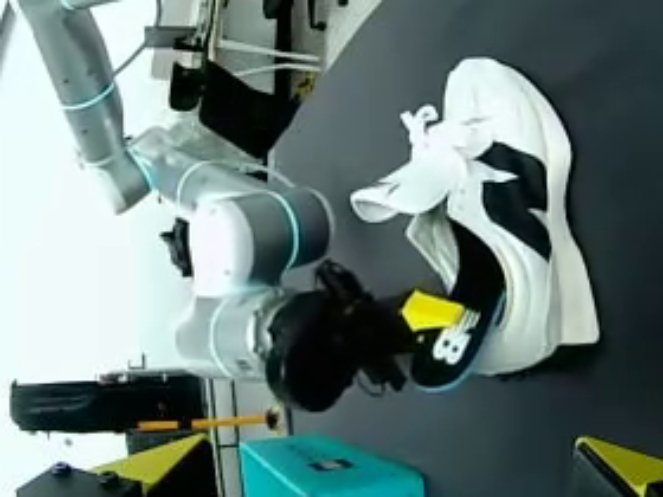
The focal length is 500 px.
Q: Is the spot at (x=488, y=188) further away from the camera than the spot at (x=316, y=41)?
A: No
Q: Please give distance of the spot at (x=17, y=278) from the spot at (x=488, y=188). Tell me briefly.
A: 340.1 cm or so.
Q: Order the shoe at (x=507, y=211) and the spot at (x=17, y=278) by distance to the camera: which is closest? Answer in a sentence.
A: It looks like the shoe at (x=507, y=211) is nearer.
